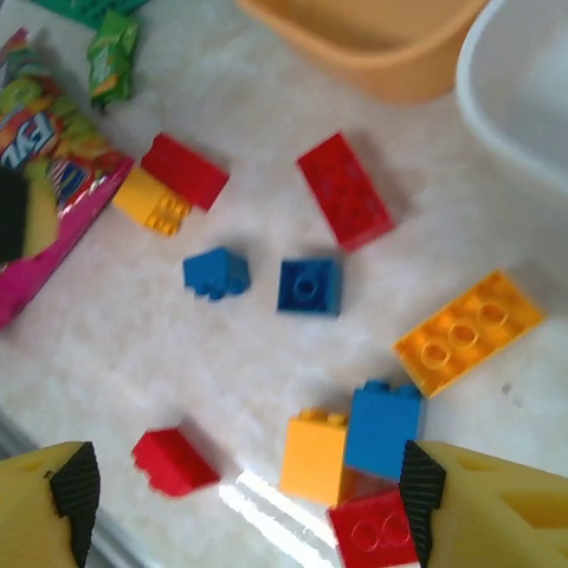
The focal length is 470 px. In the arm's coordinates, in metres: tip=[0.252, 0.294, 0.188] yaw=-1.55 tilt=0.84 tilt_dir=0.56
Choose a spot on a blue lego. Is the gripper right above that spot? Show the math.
Blue lego: at (386, 417)
Going straight down, the gripper lands at: (404, 429)
Error right in the picture ≈ -0.008 m
Error up in the picture ≈ 0.005 m
Picture right, in the arm's axes = (cos(yaw), sin(yaw)) = (cos(-1.55), sin(-1.55)) = (0.021, -1.000)
Picture up, in the arm's axes = (-sin(yaw), cos(yaw)) = (1.000, 0.021)
Move = error right × picture right + error up × picture up = -0.008 × (0.021, -1.000) + 0.005 × (1.000, 0.021) = (0.005, 0.008) m
New position = tip + move = (0.252, 0.294) + (0.005, 0.008) = (0.257, 0.302) m
Distance to move = √(0.005² + 0.008²) = 0.009 m
Lined up (within 0.02 m)? 0.009 < 0.02, so yes
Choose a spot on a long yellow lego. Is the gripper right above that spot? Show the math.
Long yellow lego: at (494, 314)
Going straight down, the gripper lands at: (404, 429)
Error right in the picture ≈ 0.044 m
Error up in the picture ≈ 0.052 m
Picture right, in the arm's axes = (cos(yaw), sin(yaw)) = (cos(-1.55), sin(-1.55)) = (0.021, -1.000)
Picture up, in the arm's axes = (-sin(yaw), cos(yaw)) = (1.000, 0.021)
Move = error right × picture right + error up × picture up = 0.044 × (0.021, -1.000) + 0.052 × (1.000, 0.021) = (0.053, -0.043) m
New position = tip + move = (0.252, 0.294) + (0.053, -0.043) = (0.305, 0.251) m
Distance to move = √(0.053² + (-0.043)²) = 0.068 m
Lined up (within 0.02 m)? 0.068 ≥ 0.02, so no
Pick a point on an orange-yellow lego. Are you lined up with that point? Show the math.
Orange-yellow lego: at (315, 473)
Going straight down, the gripper lands at: (404, 429)
Error right in the picture ≈ -0.045 m
Error up in the picture ≈ -0.022 m
Picture right, in the arm's axes = (cos(yaw), sin(yaw)) = (cos(-1.55), sin(-1.55)) = (0.021, -1.000)
Picture up, in the arm's axes = (-sin(yaw), cos(yaw)) = (1.000, 0.021)
Move = error right × picture right + error up × picture up = -0.045 × (0.021, -1.000) + (-0.022) × (1.000, 0.021) = (-0.023, 0.045) m
New position = tip + move = (0.252, 0.294) + (-0.023, 0.045) = (0.229, 0.339) m
Distance to move = √((-0.023)² + 0.045²) = 0.051 m
Lined up (within 0.02 m)? 0.051 ≥ 0.02, so no
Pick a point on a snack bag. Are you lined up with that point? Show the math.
Snack bag: at (18, 115)
Going straight down, the gripper lands at: (404, 429)
Error right in the picture ≈ -0.287 m
Error up in the picture ≈ 0.248 m
Picture right, in the arm's axes = (cos(yaw), sin(yaw)) = (cos(-1.55), sin(-1.55)) = (0.021, -1.000)
Picture up, in the arm's axes = (-sin(yaw), cos(yaw)) = (1.000, 0.021)
Move = error right × picture right + error up × picture up = -0.287 × (0.021, -1.000) + 0.248 × (1.000, 0.021) = (0.242, 0.292) m
New position = tip + move = (0.252, 0.294) + (0.242, 0.292) = (0.494, 0.586) m
Distance to move = √(0.242² + 0.292²) = 0.379 m
Lined up (within 0.02 m)? 0.379 ≥ 0.02, so no
